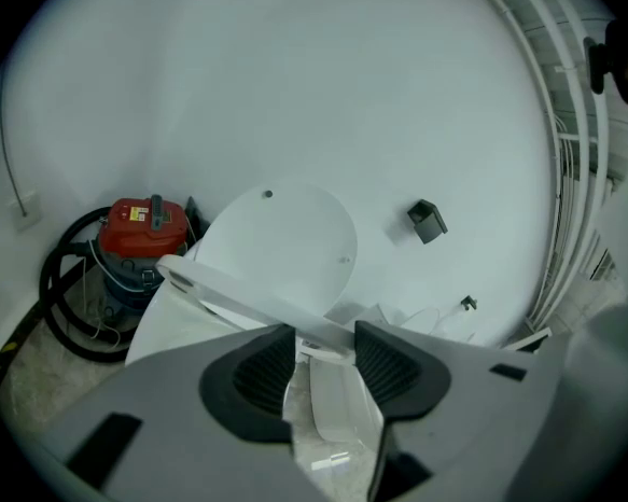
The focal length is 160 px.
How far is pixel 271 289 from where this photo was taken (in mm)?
418

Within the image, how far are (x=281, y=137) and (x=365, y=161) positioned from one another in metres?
0.335

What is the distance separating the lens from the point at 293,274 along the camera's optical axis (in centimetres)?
41.5

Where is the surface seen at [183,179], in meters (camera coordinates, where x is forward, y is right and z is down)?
(0.581, -0.581, -0.311)

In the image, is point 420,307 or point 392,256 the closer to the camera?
point 392,256

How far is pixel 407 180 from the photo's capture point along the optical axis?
60.4 cm

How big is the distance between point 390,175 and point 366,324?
68.2 centimetres

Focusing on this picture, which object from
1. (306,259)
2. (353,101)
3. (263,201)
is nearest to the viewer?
(263,201)

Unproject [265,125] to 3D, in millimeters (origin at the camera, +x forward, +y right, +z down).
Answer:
(499, -185, -461)

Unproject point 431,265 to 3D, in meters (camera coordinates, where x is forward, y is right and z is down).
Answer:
(0.845, 0.707, 0.093)

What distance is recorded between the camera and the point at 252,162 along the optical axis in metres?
0.567

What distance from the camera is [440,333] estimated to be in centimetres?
129.4

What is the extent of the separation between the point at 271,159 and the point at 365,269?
686mm

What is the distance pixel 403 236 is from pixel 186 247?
0.930m

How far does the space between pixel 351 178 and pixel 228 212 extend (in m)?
0.484

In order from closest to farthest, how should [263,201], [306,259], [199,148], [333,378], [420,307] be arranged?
[263,201] → [306,259] → [199,148] → [333,378] → [420,307]

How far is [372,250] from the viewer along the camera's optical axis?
0.781 metres

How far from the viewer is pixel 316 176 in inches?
23.71

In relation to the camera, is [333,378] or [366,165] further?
[333,378]

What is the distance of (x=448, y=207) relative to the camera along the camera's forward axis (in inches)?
26.00

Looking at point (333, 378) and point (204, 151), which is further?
point (333, 378)

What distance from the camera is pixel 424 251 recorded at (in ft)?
2.599

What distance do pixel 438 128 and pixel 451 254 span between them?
2.361 feet
